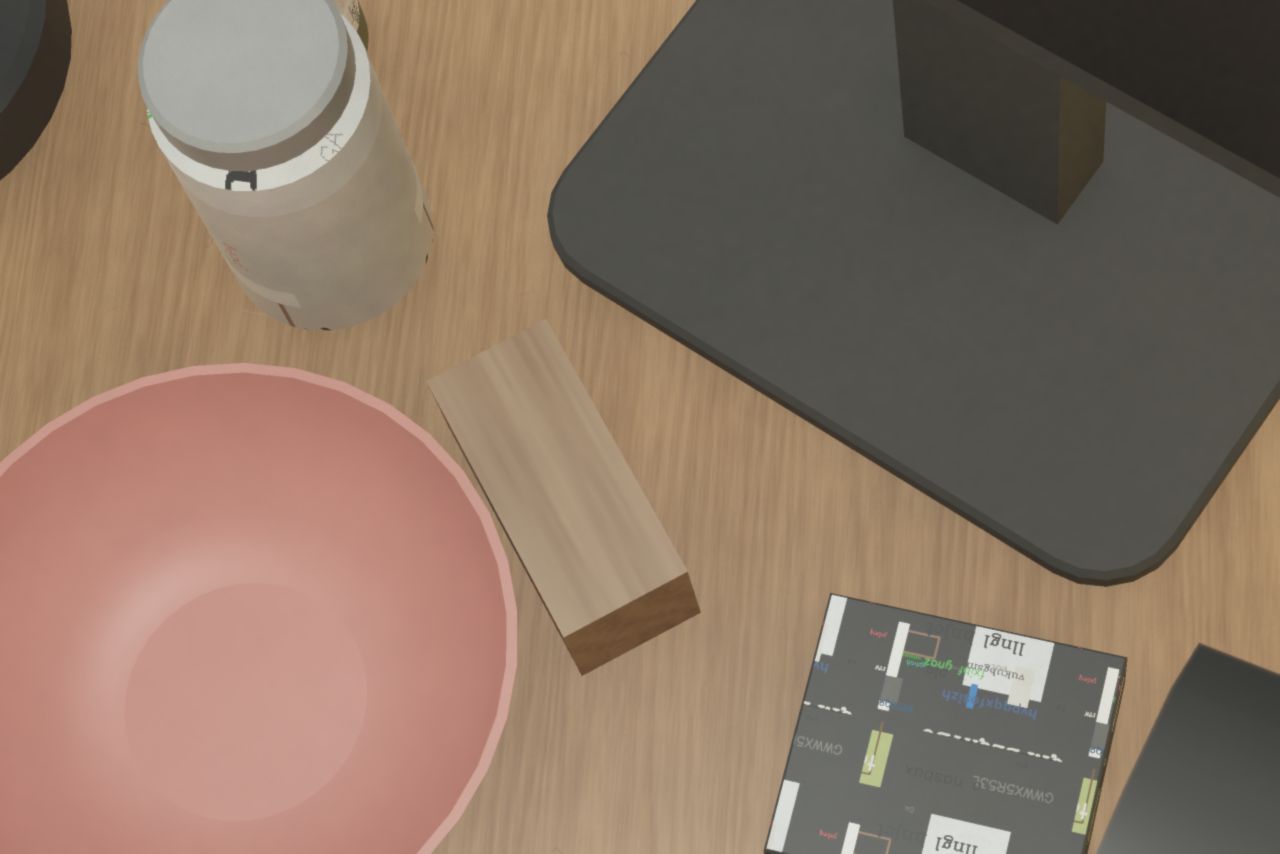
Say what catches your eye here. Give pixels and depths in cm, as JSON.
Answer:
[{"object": "block", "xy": [565, 497], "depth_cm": 84.5}]

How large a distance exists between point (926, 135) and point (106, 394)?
25.5 centimetres

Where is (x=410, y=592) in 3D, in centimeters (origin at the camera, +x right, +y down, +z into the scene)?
(-6.7, 4.8, 86.7)

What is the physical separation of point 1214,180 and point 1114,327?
56mm

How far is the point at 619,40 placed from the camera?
3.086 ft

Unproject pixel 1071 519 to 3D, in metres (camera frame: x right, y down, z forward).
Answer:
(0.123, 0.026, 0.852)

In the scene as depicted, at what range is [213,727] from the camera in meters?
0.87

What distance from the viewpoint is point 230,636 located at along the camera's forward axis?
0.88 m

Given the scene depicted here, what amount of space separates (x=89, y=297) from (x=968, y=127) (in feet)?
0.91

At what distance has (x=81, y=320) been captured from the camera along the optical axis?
92.7 centimetres

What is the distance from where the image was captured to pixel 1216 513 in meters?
0.86

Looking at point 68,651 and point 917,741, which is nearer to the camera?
point 917,741

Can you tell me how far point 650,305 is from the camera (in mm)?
894

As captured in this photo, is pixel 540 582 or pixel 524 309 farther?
pixel 524 309

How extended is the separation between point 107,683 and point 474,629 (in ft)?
0.38

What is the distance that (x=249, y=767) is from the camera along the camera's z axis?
861 millimetres

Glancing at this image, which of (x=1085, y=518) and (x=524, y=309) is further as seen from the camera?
(x=524, y=309)

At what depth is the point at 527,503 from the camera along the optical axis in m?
0.85
